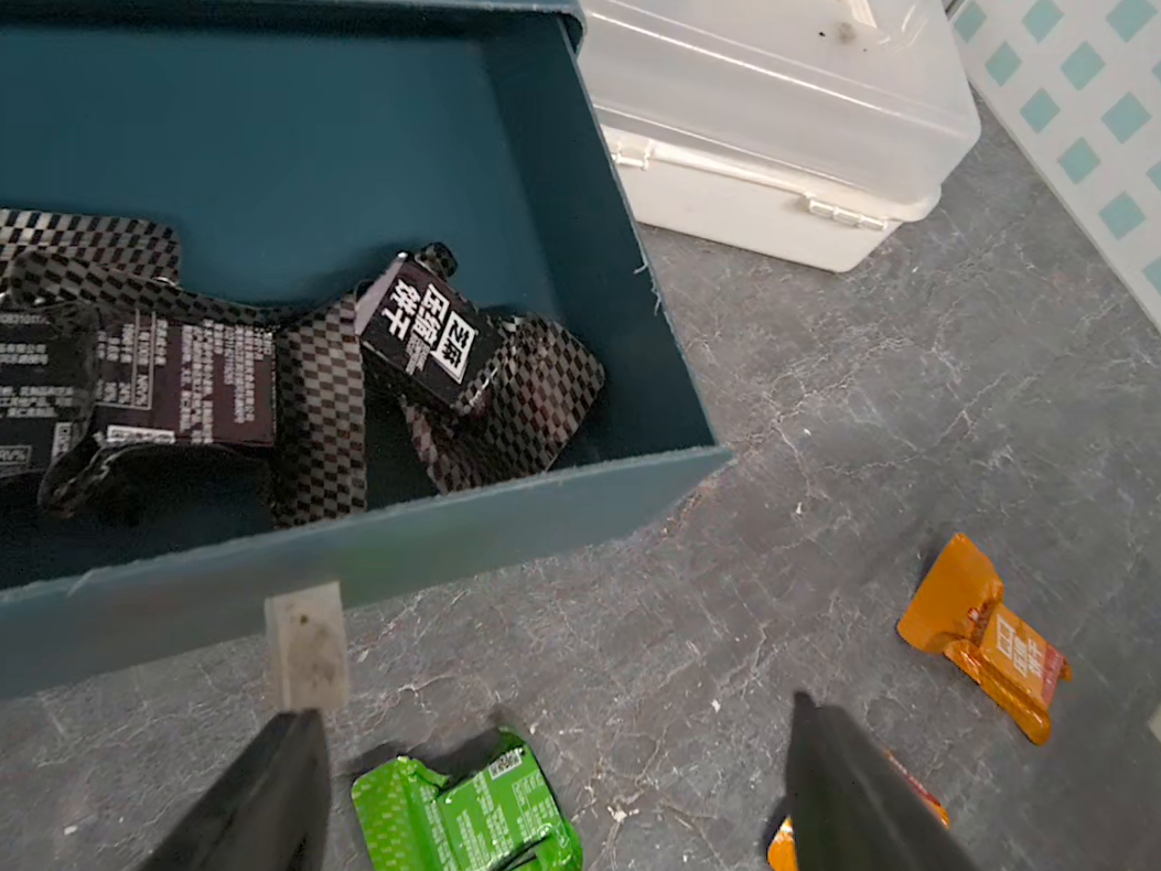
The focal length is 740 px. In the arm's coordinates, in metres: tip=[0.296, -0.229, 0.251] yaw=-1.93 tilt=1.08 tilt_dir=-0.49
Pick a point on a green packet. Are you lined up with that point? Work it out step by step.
Green packet: pixel (473, 847)
Where the gripper would land if it went straight down: (400, 840)
Offset right in the image ~ 0.028 m
Offset up in the image ~ -0.002 m
Image right, in the arm's axes = (cos(yaw), sin(yaw)) = (cos(-1.93), sin(-1.93)) = (-0.352, -0.936)
Image up, in the arm's axes = (-sin(yaw), cos(yaw)) = (0.936, -0.352)
Move = offset right * image right + offset up * image up = 0.028 * (-0.352, -0.936) + (-0.002) * (0.936, -0.352) = (-0.012, -0.026) m
Goal = tip + move = (0.296, -0.229) + (-0.012, -0.026) = (0.284, -0.255) m
Length of the move = sqrt((-0.012)**2 + (-0.026)**2) = 0.029 m
Lined up (within 0.02 m)? 0.029 >= 0.02, so no
